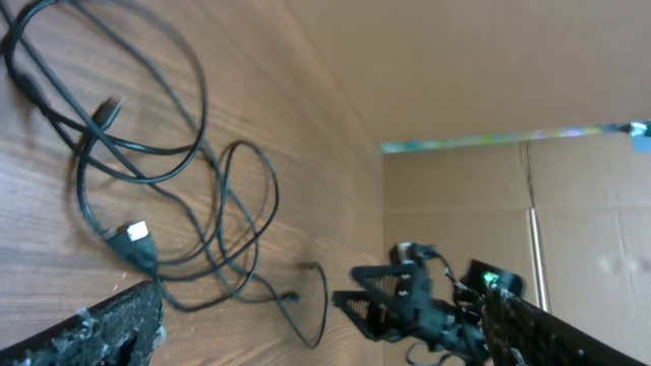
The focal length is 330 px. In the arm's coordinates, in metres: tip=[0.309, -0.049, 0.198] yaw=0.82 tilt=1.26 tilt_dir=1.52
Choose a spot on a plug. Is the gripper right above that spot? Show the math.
Plug: pixel (132, 243)
Going straight down, the gripper lands: left of the picture
Gap right in the picture ≈ 0.100 m
Gap up in the picture ≈ 0.019 m
Picture right, in the arm's axes = (cos(yaw), sin(yaw)) = (cos(0.82), sin(0.82)) = (0.682, 0.731)
Picture up, in the arm's axes = (-sin(yaw), cos(yaw)) = (-0.731, 0.682)
Move = gap right × picture right + gap up × picture up = 0.100 × (0.682, 0.731) + 0.019 × (-0.731, 0.682) = (0.054, 0.086) m
Target = tip + move = (0.309, -0.049) + (0.054, 0.086) = (0.363, 0.037) m
Length of the move = √(0.054² + 0.086²) = 0.102 m
Lined up (within 0.02 m)? 0.102 ≥ 0.02, so no
